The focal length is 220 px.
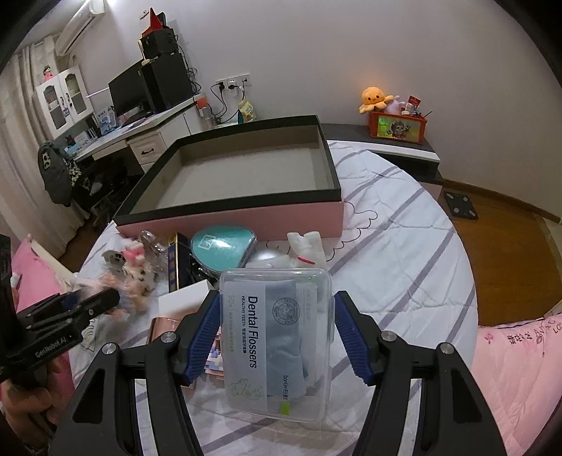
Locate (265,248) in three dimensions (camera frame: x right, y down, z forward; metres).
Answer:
(-0.012, 0.009, 0.228)

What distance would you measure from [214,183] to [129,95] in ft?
5.445

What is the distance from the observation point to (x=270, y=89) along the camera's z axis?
3.728 feet

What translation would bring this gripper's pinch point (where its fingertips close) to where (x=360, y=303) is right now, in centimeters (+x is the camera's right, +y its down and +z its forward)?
(7.0, 1.7, 3.9)

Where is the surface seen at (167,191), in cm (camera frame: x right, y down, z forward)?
(-19.4, -8.7, 34.1)

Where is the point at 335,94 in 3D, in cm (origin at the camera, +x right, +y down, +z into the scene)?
(36.1, -89.2, 106.7)

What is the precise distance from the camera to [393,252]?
7.65 inches

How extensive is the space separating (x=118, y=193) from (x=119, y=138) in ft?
2.644

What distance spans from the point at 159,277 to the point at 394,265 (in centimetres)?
25.2

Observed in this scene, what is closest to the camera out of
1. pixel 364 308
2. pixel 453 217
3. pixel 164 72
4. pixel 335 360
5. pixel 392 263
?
pixel 335 360

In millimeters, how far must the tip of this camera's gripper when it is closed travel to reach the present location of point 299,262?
41

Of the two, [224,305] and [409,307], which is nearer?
[224,305]

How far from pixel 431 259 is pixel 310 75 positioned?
1.308 meters

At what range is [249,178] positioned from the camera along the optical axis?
31.8 cm

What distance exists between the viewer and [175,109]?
1.013 metres

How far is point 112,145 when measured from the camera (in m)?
1.045

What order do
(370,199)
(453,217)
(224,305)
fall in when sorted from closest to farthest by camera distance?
(224,305) → (370,199) → (453,217)

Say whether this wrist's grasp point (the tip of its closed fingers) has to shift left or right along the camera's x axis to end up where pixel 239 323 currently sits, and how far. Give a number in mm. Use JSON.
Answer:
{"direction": "left", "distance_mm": 20}

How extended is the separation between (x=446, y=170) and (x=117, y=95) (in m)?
2.639

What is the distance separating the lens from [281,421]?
0.117m

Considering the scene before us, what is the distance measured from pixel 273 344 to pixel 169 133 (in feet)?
4.284

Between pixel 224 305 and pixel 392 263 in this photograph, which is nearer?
pixel 224 305

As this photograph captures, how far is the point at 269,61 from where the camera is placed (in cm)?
98.9

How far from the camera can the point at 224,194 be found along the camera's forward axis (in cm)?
30.0

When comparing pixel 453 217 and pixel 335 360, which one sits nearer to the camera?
pixel 335 360

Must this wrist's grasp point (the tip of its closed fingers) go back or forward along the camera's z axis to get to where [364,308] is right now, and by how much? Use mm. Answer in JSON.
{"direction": "forward", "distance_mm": 36}

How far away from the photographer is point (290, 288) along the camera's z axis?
0.102 metres
